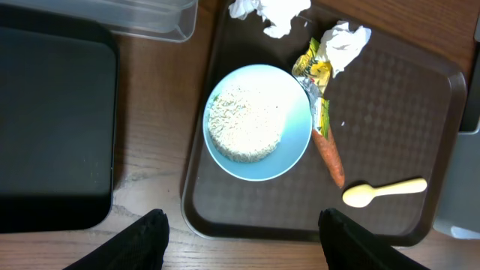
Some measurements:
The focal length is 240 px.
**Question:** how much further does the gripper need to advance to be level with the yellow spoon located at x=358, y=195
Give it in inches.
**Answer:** around 8.1 inches

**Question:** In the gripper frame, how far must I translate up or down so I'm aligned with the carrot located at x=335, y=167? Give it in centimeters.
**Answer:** 10.5 centimeters down

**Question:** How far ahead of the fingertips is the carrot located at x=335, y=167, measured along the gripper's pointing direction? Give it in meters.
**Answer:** around 0.197 meters

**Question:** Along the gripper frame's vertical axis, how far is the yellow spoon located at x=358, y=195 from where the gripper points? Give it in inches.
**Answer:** 6.2 inches down

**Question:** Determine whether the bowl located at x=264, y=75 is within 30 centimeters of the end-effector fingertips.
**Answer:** yes

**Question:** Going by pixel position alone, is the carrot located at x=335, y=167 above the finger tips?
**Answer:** yes

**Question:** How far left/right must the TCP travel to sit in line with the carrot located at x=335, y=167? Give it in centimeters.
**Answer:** 12.4 centimeters right

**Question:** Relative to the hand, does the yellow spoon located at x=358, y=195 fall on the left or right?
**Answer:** right

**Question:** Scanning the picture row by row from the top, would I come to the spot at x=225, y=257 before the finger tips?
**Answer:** no

